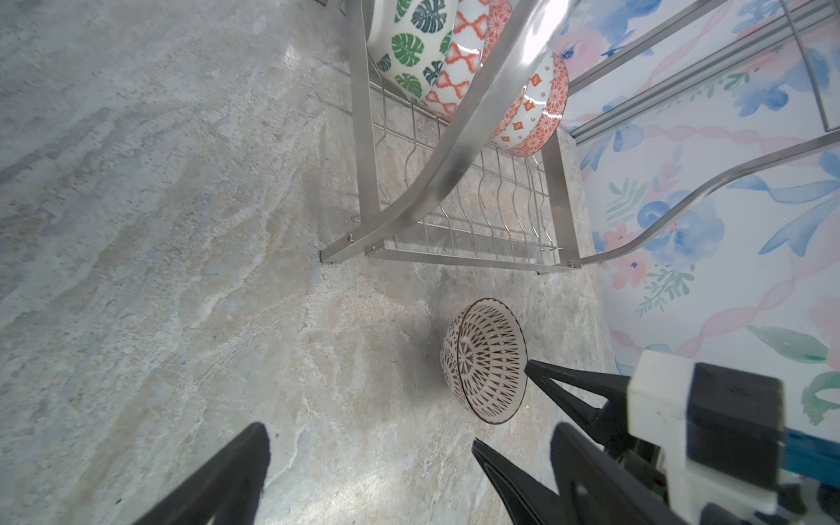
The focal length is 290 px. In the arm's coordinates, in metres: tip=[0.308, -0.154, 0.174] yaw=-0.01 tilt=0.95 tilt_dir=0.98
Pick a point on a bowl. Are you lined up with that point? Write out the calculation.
Bowl: at (409, 37)
Spot straight below the gripper: (273, 395)
Offset right in the image: about 0.045 m
Offset up in the image: about 0.258 m
Image right, in the arm's axes = (cos(yaw), sin(yaw)) = (cos(-0.01), sin(-0.01)) = (1.000, -0.010)
Image up, in the arm's axes = (-sin(yaw), cos(yaw)) = (0.010, 1.000)
Move = offset right * image right + offset up * image up = 0.045 * (1.000, -0.010) + 0.258 * (0.010, 1.000) = (0.048, 0.258) m
Target = tip + move = (0.308, -0.154) + (0.048, 0.258) = (0.356, 0.104) m
Length of the move = sqrt(0.048^2 + 0.258^2) = 0.262 m
Lined up (within 0.02 m)? 0.262 >= 0.02, so no
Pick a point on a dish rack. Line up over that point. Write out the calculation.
Dish rack: at (459, 204)
Spot straight below the gripper: (273, 395)
Offset right in the image: about 0.208 m
Offset up in the image: about 0.212 m
Image right, in the arm's axes = (cos(yaw), sin(yaw)) = (cos(-0.01), sin(-0.01)) = (1.000, -0.010)
Image up, in the arm's axes = (-sin(yaw), cos(yaw)) = (0.010, 1.000)
Move = offset right * image right + offset up * image up = 0.208 * (1.000, -0.010) + 0.212 * (0.010, 1.000) = (0.210, 0.210) m
Target = tip + move = (0.308, -0.154) + (0.210, 0.210) = (0.518, 0.056) m
Length of the move = sqrt(0.210^2 + 0.210^2) = 0.297 m
Lined up before the move (within 0.02 m)? 0.297 >= 0.02, so no
